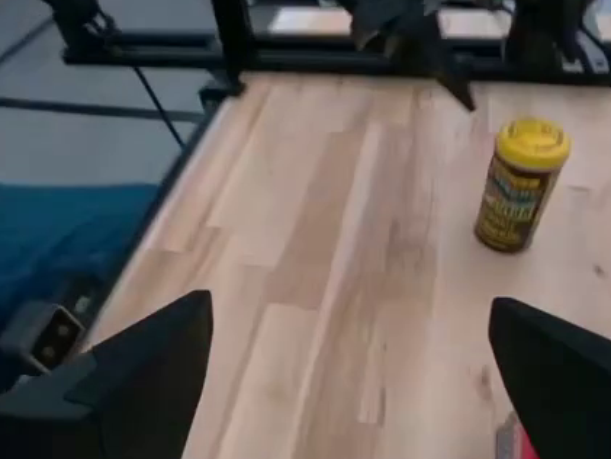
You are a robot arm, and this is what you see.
[request] Guess how far the spot at pixel (x=21, y=343) is from the lens. Answer in a sentence.
[reply] Seen from the camera, the spot at pixel (x=21, y=343) lies at a depth of 32.6 cm.
[request] The spot at pixel (x=231, y=236) and the yellow jar at (x=521, y=186): distance? Answer in a sentence.
[reply] In the real scene, the spot at pixel (x=231, y=236) and the yellow jar at (x=521, y=186) are separated by 25.5 cm, point to point.
[request] Checking: how far is the yellow jar at (x=521, y=186) from my camera right now? Answer in a sentence.
[reply] From the viewpoint of this photo, the yellow jar at (x=521, y=186) is 34.1 cm away.
[request] What's farther from the viewpoint: the spot at pixel (x=35, y=121) or the spot at pixel (x=414, y=340)? Answer in a sentence.
[reply] Of the spot at pixel (x=35, y=121) and the spot at pixel (x=414, y=340), the camera is farther from the spot at pixel (x=35, y=121).
